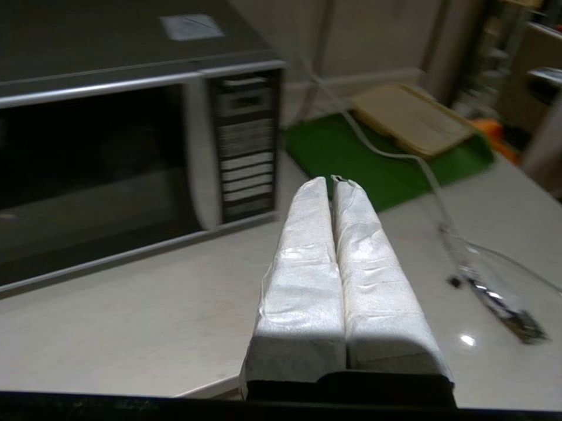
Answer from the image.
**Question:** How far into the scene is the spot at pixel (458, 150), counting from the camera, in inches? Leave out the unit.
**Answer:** 30.9

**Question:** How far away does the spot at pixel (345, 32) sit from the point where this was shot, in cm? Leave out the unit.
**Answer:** 85.1

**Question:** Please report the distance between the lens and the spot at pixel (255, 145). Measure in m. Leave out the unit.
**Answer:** 0.471

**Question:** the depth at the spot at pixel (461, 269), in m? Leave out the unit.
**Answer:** 0.592

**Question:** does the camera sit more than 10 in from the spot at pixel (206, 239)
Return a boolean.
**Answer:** true

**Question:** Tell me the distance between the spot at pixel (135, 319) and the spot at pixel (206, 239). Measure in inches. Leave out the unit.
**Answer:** 6.3

